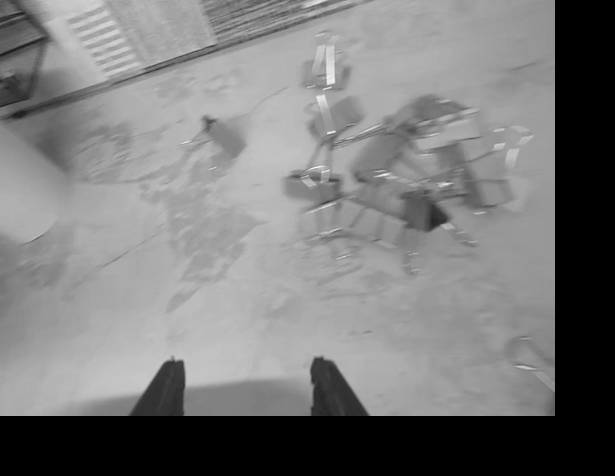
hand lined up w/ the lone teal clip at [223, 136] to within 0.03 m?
No.
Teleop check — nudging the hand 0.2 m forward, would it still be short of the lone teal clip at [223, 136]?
Yes.
